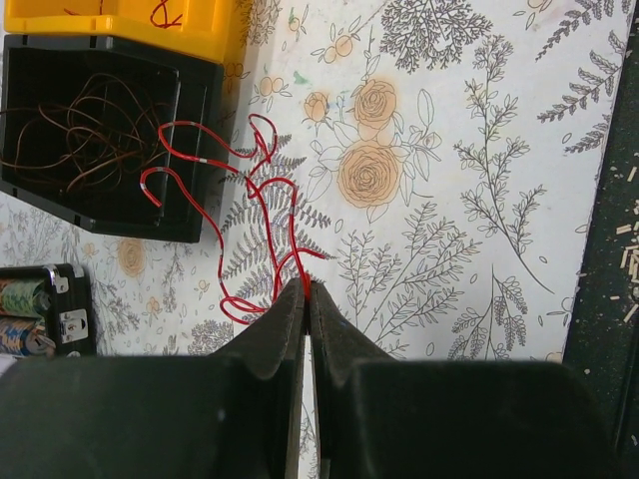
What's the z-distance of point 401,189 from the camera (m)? 0.223 m
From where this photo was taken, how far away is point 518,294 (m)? 0.195 m
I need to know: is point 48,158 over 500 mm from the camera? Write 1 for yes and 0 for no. 0
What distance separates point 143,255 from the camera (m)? 0.345 m
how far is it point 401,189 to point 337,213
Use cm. 4.3 cm
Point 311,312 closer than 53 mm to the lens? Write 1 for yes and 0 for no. 0
